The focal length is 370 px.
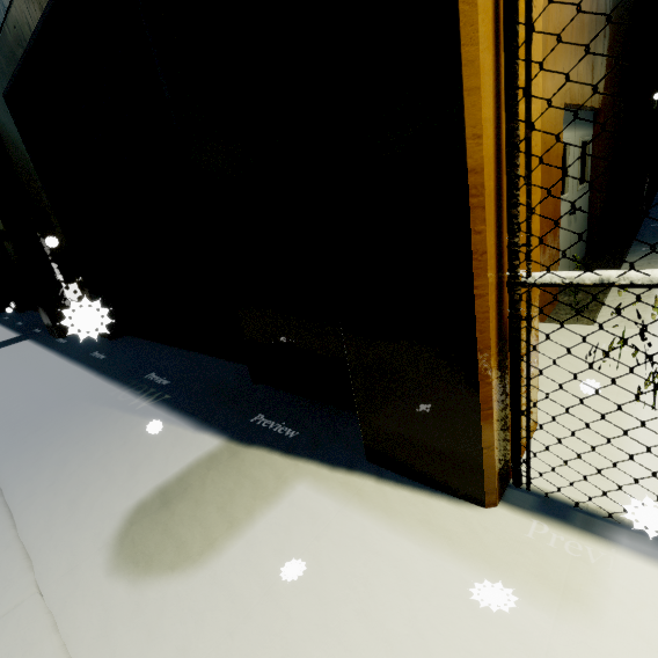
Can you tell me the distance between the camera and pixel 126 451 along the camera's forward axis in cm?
363

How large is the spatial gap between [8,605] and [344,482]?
7.07 feet

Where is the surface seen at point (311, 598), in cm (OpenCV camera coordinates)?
(-9, 142, 192)

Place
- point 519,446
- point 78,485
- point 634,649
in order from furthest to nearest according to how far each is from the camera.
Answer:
1. point 78,485
2. point 519,446
3. point 634,649

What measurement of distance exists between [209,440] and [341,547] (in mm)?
1828

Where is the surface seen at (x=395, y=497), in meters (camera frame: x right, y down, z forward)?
(0.45, 1.13, 2.44)

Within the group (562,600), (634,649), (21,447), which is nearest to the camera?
(634,649)

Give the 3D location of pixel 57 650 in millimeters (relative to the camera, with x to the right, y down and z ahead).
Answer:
(-1405, 1665, 1903)

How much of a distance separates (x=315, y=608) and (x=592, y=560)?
1.42 meters

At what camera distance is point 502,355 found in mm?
2006

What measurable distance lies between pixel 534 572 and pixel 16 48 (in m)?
8.26

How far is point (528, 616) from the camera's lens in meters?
1.64

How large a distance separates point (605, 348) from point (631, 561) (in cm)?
251

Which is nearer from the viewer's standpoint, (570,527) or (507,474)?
(570,527)

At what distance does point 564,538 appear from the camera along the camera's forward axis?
1.95 m

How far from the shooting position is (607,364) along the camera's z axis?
3416 mm

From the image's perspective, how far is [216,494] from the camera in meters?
2.80

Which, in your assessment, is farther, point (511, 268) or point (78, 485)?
point (78, 485)

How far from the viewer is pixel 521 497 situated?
223cm

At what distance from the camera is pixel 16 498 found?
3.26 metres

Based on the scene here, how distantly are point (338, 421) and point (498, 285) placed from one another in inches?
80.2

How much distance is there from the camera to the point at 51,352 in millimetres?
7824
